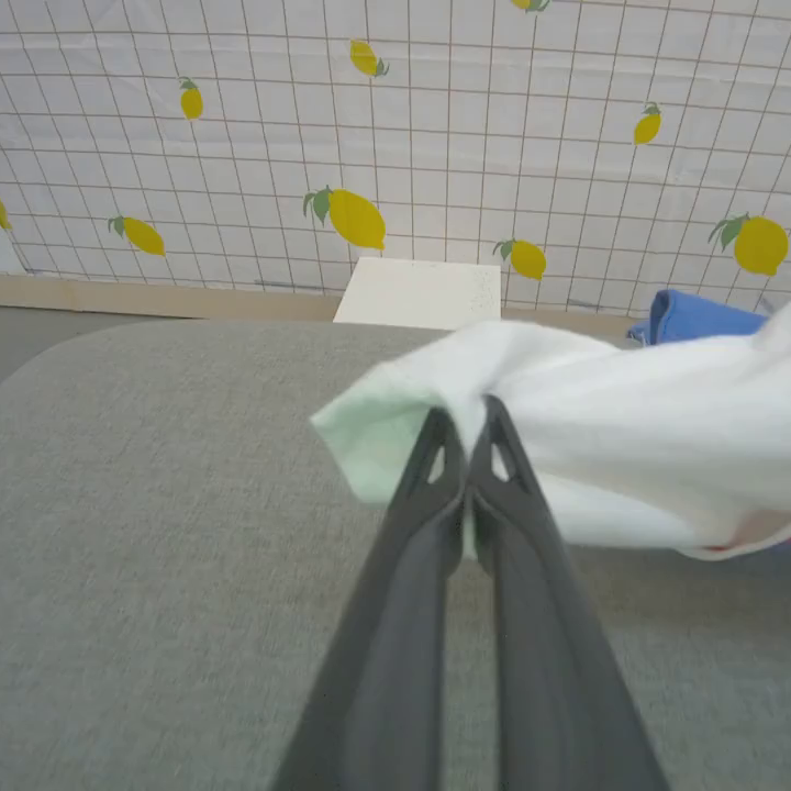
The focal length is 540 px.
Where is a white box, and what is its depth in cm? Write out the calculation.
Position in the image: (416, 293)
Edge pixels: (345, 289), (501, 299)
Size in pixels = √((501 - 345)² + (299 - 289)²) = 156 px
Real size ≈ 20.6 cm
Depth = focal length · real size / size in pixels = 540 · 20.6 / 156 = 71.3 cm
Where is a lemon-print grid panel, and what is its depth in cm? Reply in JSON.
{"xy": [425, 144], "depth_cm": 67.3}
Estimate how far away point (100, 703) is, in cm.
16.0
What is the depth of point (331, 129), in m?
0.67
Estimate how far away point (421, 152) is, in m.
0.68
